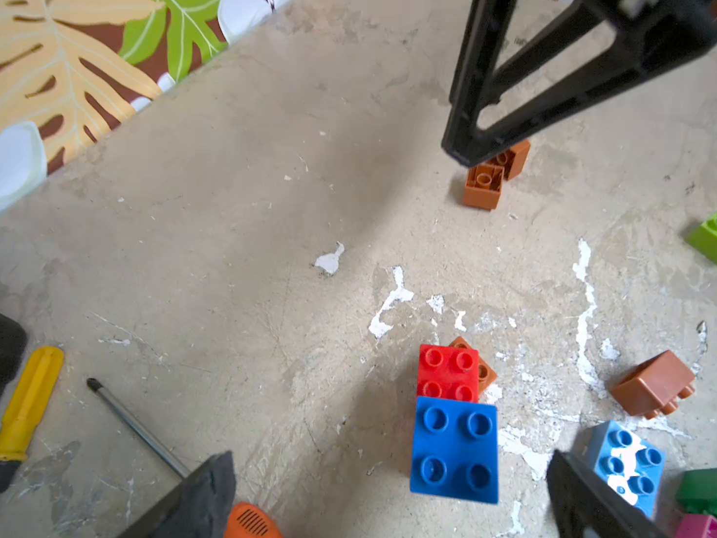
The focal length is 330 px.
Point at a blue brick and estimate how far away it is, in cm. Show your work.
Position in the image: (455, 459)
Edge pixels: (413, 446), (497, 453)
Apparent span = sqrt((497 - 413)**2 + (453 - 446)**2) = 84 px
Physical span ~ 3.0 cm
Distance from the camera = focal length * physical span / apparent span = 330 * 3.0 / 84 = 11.8 cm
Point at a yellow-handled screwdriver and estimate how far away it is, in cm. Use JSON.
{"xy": [22, 419], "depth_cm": 21.3}
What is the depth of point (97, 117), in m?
0.401
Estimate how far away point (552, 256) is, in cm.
27.9
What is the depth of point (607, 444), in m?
0.192
